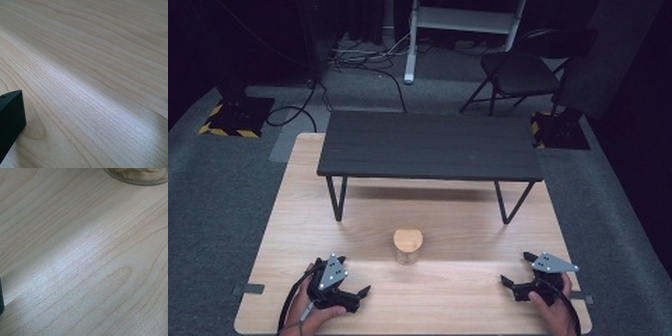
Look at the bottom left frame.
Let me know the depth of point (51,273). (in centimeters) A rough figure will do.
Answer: 12 centimeters
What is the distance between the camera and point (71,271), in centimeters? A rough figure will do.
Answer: 12 centimeters
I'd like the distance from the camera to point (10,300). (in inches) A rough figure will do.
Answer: 4 inches
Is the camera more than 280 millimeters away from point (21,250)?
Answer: no
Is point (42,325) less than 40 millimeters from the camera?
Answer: no
